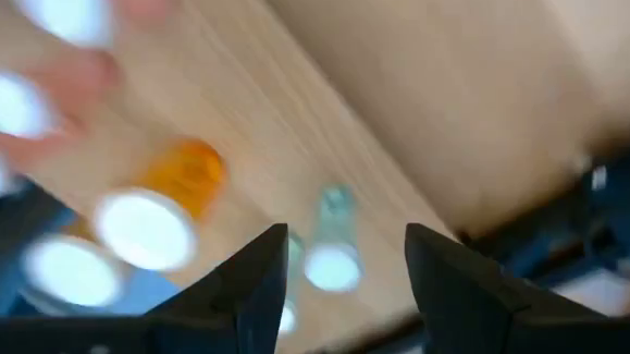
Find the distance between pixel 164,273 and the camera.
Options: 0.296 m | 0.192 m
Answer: 0.296 m
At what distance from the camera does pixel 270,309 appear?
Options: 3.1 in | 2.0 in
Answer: 3.1 in
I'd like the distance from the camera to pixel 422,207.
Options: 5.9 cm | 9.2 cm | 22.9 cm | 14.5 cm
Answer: 22.9 cm
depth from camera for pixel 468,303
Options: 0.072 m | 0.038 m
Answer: 0.072 m
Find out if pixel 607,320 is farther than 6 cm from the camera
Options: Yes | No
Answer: No
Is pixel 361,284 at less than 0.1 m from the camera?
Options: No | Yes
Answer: No
